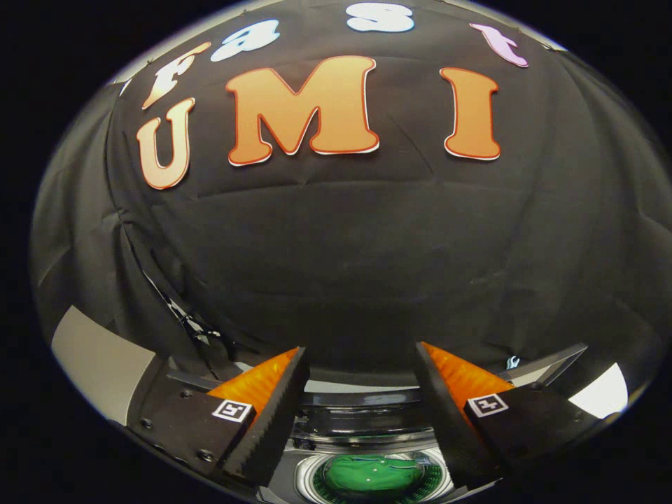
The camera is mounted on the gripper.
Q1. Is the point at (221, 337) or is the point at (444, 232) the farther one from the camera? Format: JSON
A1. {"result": "point at (221, 337)"}

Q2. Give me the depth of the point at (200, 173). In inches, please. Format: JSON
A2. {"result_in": 22.4}

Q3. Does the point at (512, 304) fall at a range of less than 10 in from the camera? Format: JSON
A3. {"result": false}

